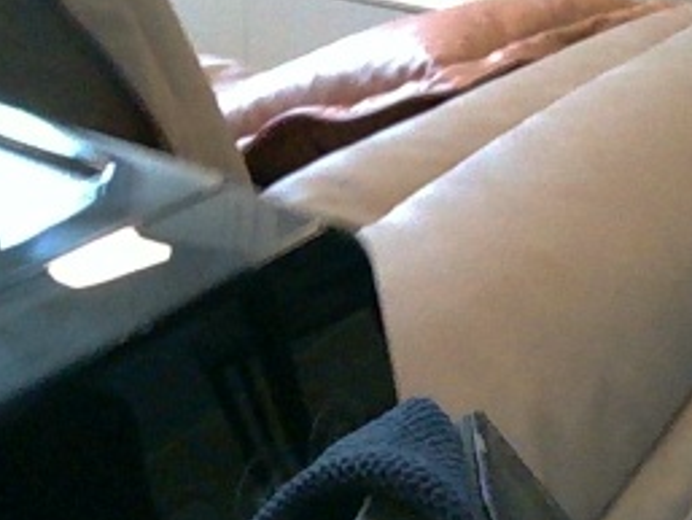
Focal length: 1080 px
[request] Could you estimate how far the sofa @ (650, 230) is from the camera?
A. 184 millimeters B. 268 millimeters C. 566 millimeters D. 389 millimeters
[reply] C.
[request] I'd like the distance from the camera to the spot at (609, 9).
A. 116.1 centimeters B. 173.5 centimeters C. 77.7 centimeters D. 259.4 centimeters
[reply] A.
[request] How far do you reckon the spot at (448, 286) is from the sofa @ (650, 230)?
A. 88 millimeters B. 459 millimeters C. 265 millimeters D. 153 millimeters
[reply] D.
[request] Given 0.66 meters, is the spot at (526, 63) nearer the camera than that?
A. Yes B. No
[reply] B.
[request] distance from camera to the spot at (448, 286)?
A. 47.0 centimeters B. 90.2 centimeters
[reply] A.
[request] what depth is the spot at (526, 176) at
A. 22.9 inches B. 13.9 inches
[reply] A.
